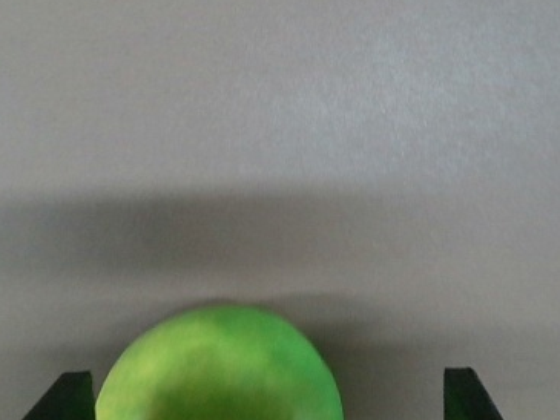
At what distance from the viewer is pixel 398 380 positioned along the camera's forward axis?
8.85 inches

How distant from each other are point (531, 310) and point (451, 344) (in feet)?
0.106

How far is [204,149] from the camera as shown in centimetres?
22.3

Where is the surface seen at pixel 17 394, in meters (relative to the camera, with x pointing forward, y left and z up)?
(0.236, 0.100, -0.070)

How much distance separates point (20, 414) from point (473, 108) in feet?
0.679

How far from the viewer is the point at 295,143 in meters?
0.220

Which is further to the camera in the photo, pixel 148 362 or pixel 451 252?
pixel 451 252

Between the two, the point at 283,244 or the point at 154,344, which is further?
the point at 283,244

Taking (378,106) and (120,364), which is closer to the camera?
(120,364)

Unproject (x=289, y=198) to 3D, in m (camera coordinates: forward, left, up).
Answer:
(0.222, -0.004, 0.005)

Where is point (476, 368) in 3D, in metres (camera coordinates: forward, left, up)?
(0.222, -0.073, -0.059)

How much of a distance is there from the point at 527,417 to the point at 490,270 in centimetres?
5.7

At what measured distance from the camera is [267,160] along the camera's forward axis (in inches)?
8.72

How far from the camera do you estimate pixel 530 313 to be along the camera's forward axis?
21.9 centimetres

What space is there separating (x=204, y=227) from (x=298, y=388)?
0.246 feet

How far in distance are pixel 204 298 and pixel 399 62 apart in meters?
0.114

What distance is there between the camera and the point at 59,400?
0.139 metres

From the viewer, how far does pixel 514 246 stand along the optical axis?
217mm

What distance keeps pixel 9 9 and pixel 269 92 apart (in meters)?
0.104

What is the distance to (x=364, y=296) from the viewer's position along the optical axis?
8.78 inches

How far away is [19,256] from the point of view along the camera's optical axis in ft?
0.759
